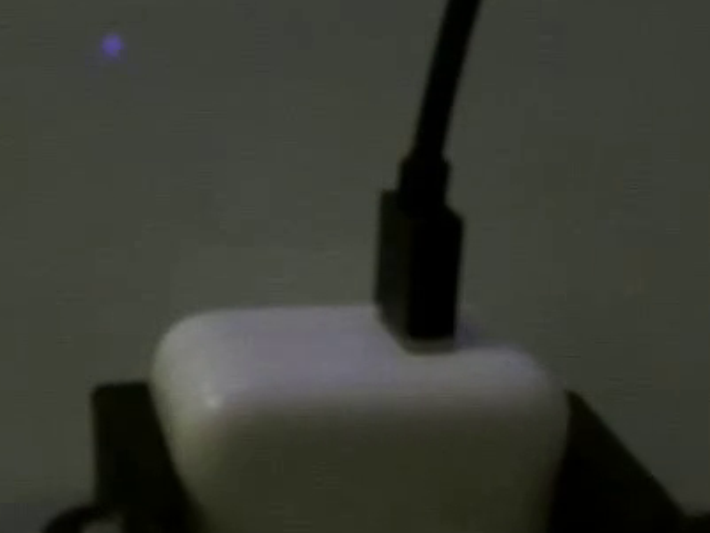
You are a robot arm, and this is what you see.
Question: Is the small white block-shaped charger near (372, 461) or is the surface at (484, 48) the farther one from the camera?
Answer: The surface at (484, 48).

